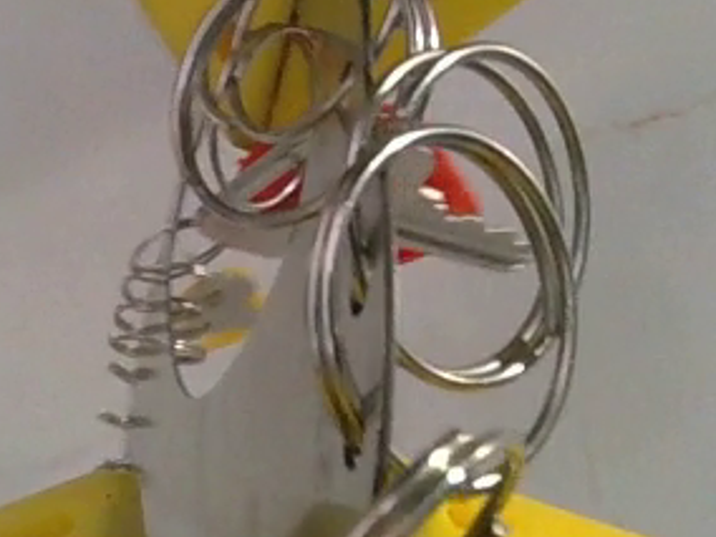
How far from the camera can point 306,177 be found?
87 mm

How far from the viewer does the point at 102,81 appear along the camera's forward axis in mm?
341

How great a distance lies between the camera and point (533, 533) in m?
0.08

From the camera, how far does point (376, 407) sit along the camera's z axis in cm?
7.2

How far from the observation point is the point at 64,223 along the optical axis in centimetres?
32.8

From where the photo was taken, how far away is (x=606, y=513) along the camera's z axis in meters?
0.27

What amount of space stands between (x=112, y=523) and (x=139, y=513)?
11mm

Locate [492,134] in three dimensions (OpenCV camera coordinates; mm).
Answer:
(40, -41, 304)

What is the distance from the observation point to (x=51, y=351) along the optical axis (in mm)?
316

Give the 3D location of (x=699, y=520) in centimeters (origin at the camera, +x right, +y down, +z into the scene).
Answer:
(8.4, 6.1, 26.5)

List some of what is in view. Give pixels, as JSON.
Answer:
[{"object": "flat grey band", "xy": [235, 404]}]

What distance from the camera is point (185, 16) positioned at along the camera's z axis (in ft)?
0.32

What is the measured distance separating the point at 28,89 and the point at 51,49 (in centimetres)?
1.7

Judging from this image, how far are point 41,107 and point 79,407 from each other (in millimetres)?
110

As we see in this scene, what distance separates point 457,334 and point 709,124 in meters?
0.09
